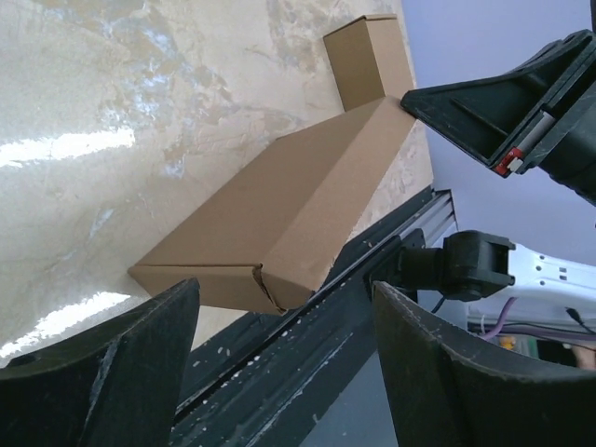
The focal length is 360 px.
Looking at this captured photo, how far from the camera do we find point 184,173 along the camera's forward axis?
0.29 m

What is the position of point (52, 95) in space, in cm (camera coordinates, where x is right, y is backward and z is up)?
(-15.7, -22.4, 8.2)

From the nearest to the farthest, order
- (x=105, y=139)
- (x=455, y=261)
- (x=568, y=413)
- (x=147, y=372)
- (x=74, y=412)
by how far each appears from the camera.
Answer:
(x=568, y=413) < (x=74, y=412) < (x=147, y=372) < (x=105, y=139) < (x=455, y=261)

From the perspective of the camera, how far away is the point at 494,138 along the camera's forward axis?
0.873ft

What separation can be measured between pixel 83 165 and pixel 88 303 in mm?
90

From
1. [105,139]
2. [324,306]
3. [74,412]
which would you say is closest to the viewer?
[74,412]

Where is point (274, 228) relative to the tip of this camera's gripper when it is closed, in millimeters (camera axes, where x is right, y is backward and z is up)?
(-8, -50, 23)

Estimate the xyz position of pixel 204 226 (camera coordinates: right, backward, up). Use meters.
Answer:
(-0.070, -0.256, 0.000)

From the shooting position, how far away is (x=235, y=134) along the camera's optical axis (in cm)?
33.6

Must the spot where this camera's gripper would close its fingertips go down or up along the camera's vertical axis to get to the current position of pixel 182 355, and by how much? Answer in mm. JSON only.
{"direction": "down", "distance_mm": 20}

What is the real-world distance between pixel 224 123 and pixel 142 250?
0.446ft

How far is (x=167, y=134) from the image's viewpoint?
0.28m

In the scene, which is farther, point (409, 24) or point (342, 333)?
point (409, 24)

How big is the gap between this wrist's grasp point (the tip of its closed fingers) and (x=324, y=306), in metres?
0.28

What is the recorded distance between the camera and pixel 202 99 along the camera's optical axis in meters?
0.31

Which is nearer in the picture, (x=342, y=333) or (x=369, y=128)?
(x=369, y=128)

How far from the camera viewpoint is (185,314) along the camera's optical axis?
13.0cm

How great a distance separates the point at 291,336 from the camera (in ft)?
1.23

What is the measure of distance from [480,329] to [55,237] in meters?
0.78

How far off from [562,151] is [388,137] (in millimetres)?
123

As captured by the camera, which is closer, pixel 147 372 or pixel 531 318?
pixel 147 372

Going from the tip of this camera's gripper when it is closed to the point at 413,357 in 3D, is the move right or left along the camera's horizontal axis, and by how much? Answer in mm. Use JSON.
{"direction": "right", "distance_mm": 36}

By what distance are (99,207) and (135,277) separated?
5.3 centimetres

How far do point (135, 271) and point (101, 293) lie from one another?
25mm

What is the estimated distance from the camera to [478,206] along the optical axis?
2.463ft

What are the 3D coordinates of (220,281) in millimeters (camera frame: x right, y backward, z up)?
(-45, -197, -30)

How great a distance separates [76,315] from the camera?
0.23 meters
